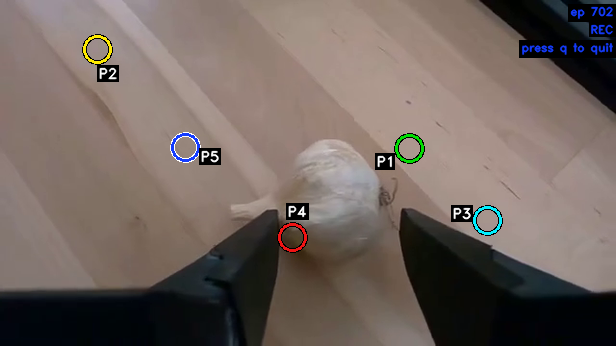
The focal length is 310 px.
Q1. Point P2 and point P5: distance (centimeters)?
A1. 8.0 centimeters.

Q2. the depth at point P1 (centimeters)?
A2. 15.4 centimeters.

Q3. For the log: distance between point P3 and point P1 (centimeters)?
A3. 4.9 centimeters.

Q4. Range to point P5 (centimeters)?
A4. 15.7 centimeters.

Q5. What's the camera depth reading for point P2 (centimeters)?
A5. 17.1 centimeters.

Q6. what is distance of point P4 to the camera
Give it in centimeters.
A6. 12.6 centimeters.

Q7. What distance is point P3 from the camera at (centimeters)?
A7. 14.6 centimeters.

